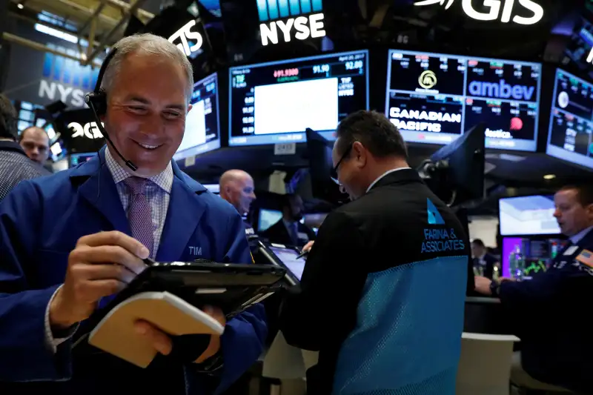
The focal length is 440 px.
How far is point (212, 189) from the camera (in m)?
5.145
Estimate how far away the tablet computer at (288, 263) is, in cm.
252.9
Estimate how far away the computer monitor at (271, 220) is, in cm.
462.1
